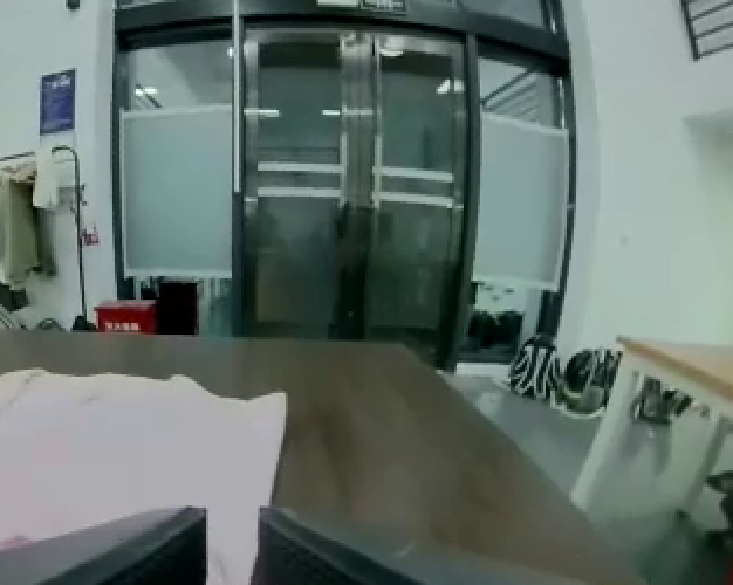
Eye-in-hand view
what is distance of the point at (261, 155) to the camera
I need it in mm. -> 2328
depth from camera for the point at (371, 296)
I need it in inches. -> 104.0
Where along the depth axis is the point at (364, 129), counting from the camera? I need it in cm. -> 245.4
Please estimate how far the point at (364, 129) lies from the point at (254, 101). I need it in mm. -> 776
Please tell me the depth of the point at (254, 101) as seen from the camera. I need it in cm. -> 226.3
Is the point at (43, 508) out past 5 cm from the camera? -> yes
